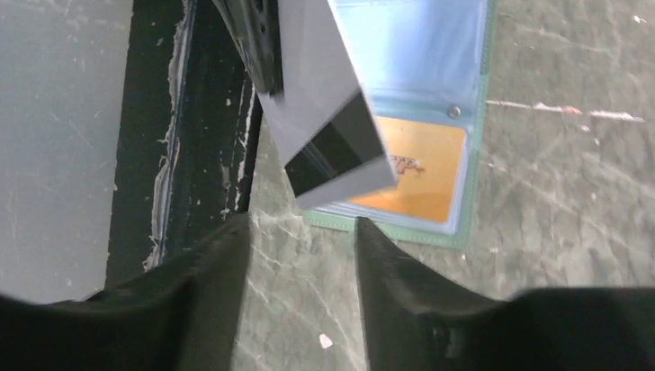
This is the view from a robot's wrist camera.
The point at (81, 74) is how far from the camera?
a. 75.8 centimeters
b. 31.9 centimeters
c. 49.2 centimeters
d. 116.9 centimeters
b.
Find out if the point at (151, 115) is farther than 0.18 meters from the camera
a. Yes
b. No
a.
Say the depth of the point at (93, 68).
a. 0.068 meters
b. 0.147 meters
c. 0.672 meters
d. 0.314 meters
d.
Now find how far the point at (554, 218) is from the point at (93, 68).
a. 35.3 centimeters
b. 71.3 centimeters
a.
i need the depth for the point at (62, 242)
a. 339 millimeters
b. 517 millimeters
a.
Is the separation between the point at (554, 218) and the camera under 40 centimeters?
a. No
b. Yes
b.
